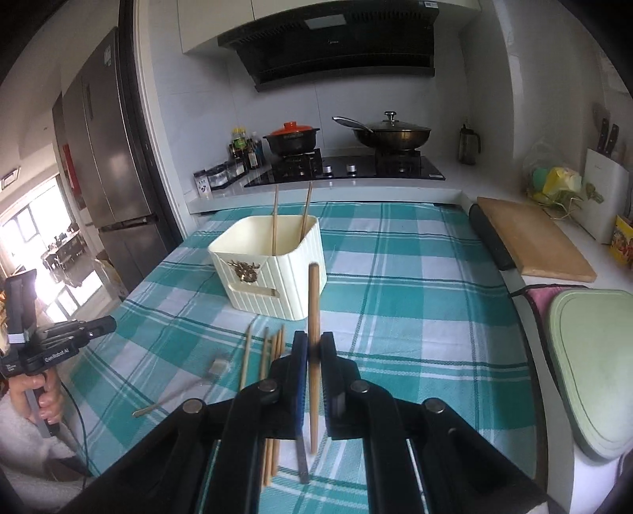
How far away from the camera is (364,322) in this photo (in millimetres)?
365

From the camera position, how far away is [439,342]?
1.009 feet

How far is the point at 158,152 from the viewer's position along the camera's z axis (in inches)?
28.40

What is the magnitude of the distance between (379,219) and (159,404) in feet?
2.125

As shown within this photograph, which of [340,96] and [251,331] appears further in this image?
[340,96]

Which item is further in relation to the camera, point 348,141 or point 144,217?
point 348,141

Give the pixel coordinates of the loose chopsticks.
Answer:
(273, 352)

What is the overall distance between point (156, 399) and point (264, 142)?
1343mm

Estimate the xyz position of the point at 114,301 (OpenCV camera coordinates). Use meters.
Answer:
(-2.049, 0.290, 1.891)

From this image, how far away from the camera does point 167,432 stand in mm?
50

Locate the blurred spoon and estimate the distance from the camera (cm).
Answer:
(178, 392), 29.8 cm

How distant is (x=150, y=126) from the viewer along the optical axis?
0.652m

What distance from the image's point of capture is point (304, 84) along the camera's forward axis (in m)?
0.992

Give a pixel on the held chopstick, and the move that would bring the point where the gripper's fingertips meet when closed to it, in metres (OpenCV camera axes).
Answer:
(313, 301), offset (0.000, -0.020, 0.011)

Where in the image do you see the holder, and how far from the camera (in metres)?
(269, 285), 0.354 metres

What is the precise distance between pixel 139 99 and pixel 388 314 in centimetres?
109.3

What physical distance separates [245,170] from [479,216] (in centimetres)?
108.5

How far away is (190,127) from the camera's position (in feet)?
2.790

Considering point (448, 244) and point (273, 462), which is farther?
point (448, 244)

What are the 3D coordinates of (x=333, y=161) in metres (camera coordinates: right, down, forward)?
(0.100, -0.514, 1.041)

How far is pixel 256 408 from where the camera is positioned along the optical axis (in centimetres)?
6.6
